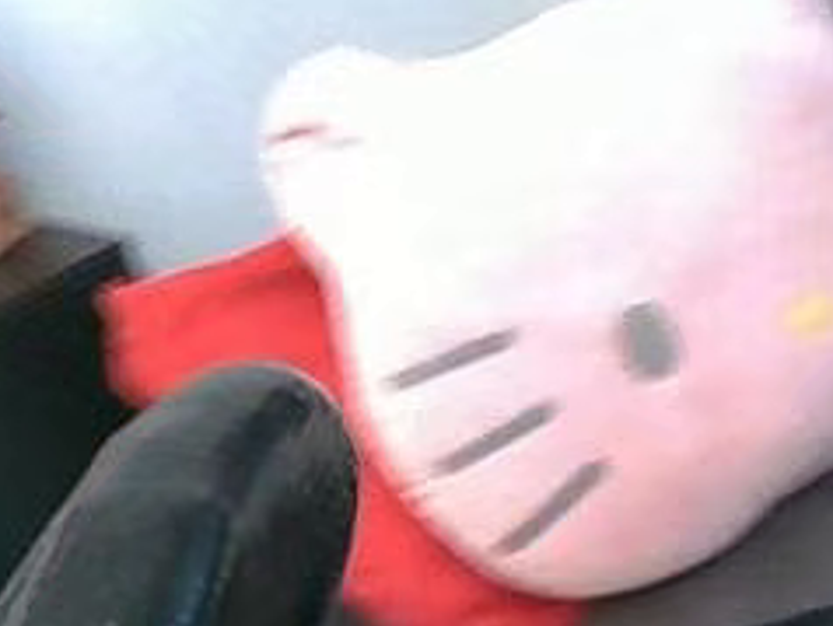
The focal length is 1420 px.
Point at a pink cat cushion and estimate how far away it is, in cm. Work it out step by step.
Location: (631, 302)
Opposite edges: (523, 25), (741, 533)
Apparent size = √((741 - 523)² + (533 - 25)²) = 553 px
Actual size ≈ 31.6 cm
Depth = focal length · actual size / apparent size = 1420 · 31.6 / 553 = 81.1 cm
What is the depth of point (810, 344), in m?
0.776
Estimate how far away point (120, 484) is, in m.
0.075
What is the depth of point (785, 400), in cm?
77.1
